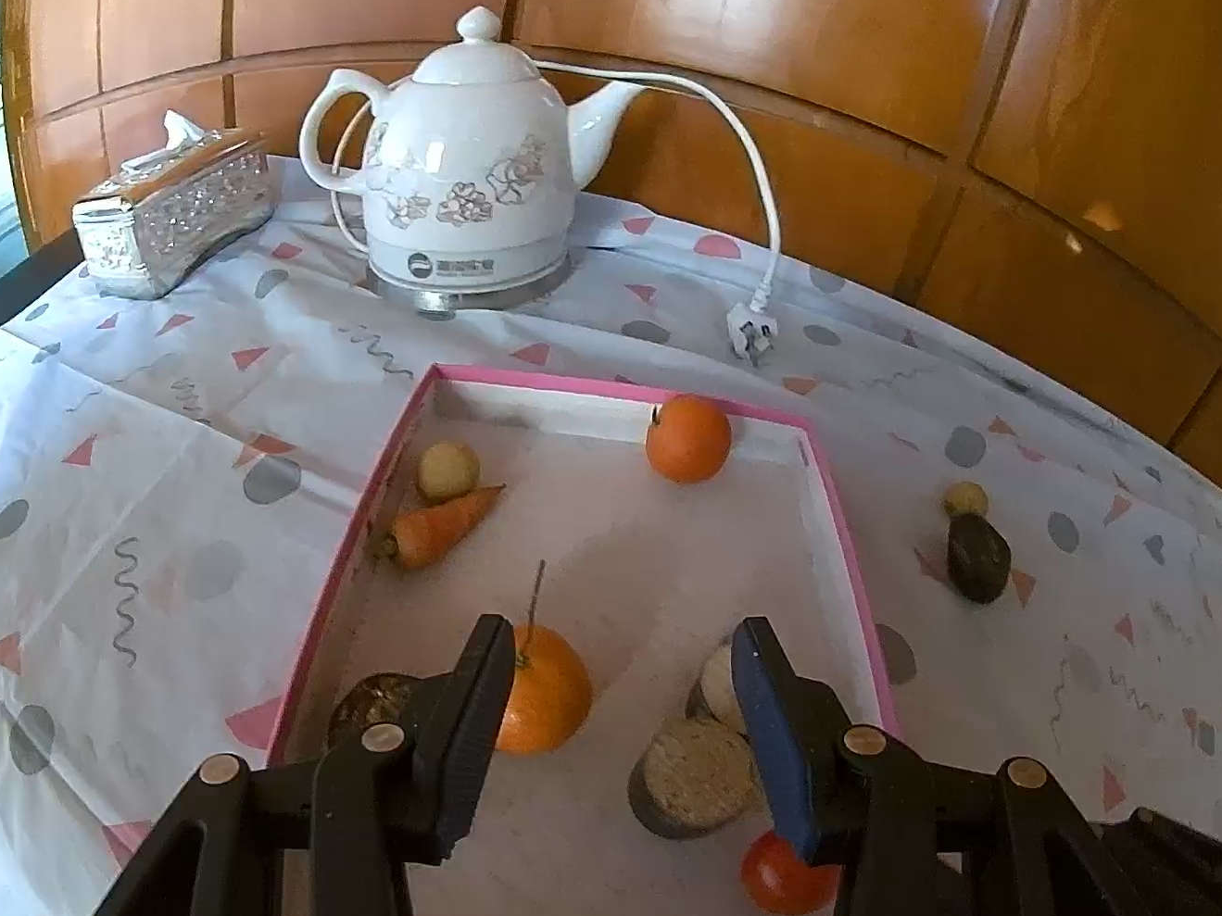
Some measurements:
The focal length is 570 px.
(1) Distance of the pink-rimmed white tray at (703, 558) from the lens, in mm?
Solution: 235 mm
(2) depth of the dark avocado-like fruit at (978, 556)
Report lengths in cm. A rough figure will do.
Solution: 24 cm
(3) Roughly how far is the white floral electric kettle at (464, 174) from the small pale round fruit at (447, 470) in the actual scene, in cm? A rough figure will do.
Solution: 19 cm
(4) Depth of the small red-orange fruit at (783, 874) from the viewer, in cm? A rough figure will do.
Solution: 13 cm
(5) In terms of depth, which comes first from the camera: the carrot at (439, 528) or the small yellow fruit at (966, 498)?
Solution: the carrot
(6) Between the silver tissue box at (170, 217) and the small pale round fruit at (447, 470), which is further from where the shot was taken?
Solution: the silver tissue box
